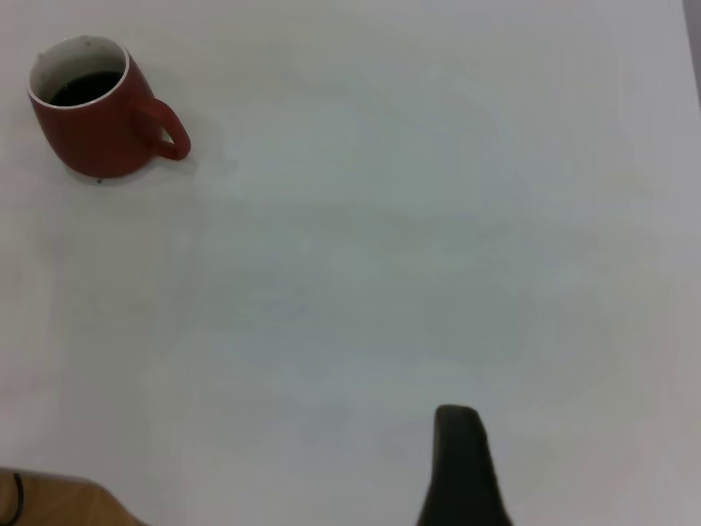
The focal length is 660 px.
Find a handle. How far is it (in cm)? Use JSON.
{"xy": [176, 150], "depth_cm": 56.3}
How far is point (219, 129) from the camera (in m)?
0.598
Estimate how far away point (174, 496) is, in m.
0.446
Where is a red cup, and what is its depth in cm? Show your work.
Pixel: (105, 137)
Endpoints: (48, 142), (147, 85)
Apparent size = √((147 − 48)² + (142 − 85)²) = 114 px
True size ≈ 9.4 cm
Depth = focal length × true size / apparent size = 660 × 9.4 / 114 = 54.4 cm
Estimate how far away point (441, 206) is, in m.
0.556
